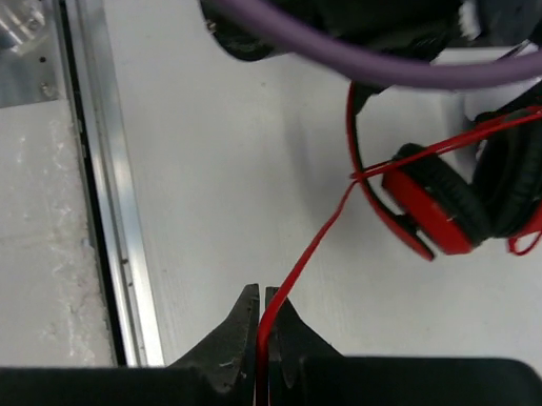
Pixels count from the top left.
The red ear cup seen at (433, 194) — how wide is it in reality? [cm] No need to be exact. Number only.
4
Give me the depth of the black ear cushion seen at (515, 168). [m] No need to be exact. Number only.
0.28
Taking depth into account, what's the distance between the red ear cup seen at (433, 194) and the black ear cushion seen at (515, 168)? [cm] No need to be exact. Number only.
6
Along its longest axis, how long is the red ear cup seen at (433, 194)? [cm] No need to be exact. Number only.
7
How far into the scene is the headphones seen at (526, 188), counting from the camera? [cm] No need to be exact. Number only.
27
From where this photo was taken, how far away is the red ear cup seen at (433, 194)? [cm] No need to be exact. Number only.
28
